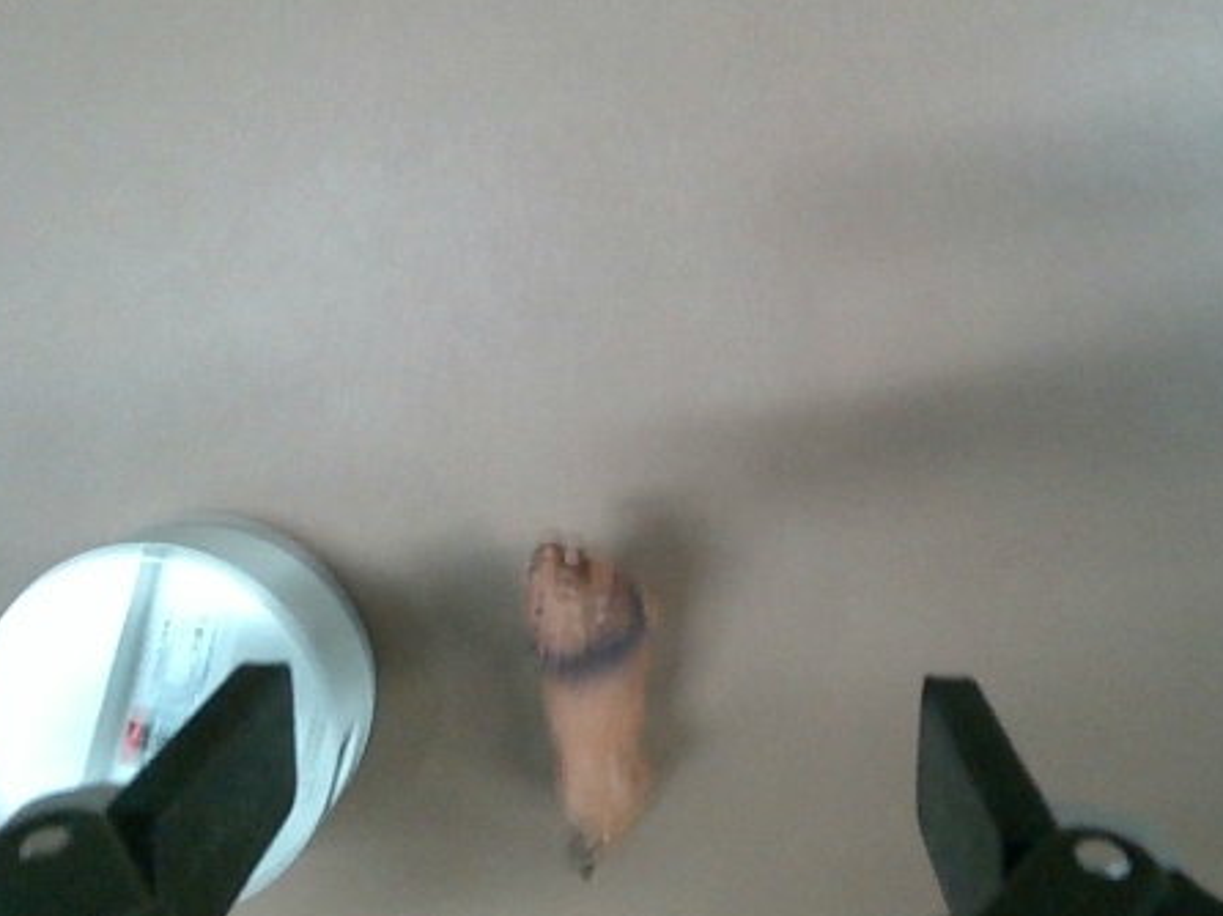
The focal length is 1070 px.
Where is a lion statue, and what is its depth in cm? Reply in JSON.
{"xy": [593, 700], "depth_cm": 29.4}
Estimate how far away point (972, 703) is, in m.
0.138
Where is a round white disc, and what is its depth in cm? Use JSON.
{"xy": [119, 676], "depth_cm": 31.5}
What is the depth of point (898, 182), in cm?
33.7
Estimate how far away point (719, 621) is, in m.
0.352
